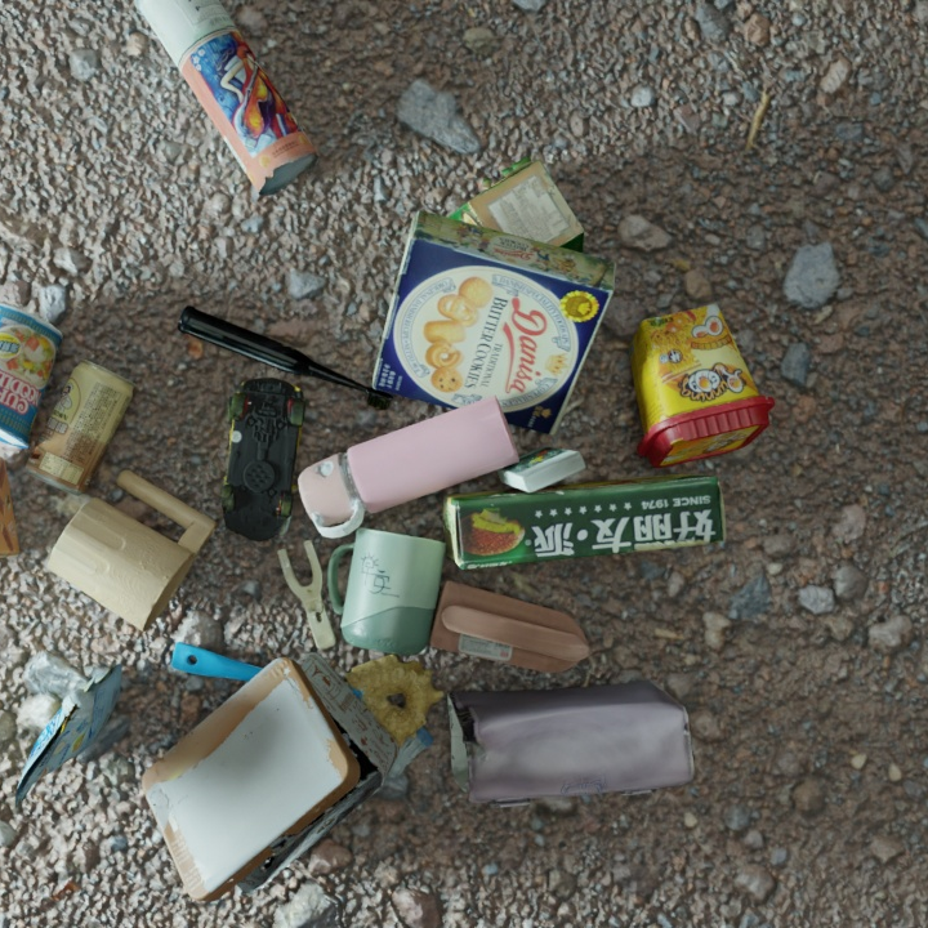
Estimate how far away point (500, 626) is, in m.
1.062
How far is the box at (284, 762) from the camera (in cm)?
100.9
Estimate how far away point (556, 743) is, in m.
1.006
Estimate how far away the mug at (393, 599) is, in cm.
109.0
